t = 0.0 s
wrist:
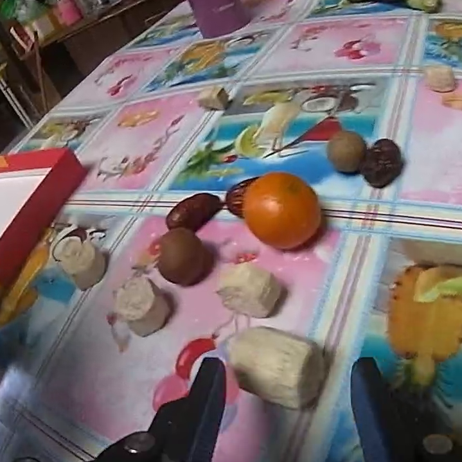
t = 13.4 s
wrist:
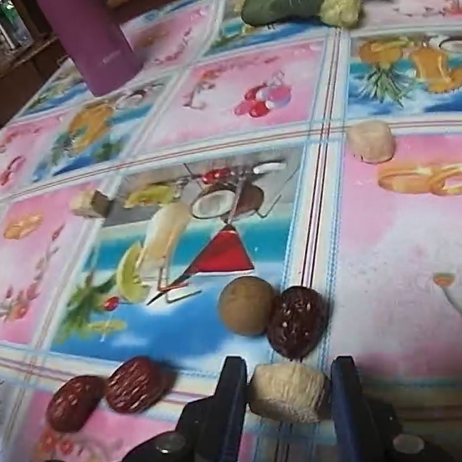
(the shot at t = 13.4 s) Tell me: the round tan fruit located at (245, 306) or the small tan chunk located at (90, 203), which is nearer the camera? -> the round tan fruit
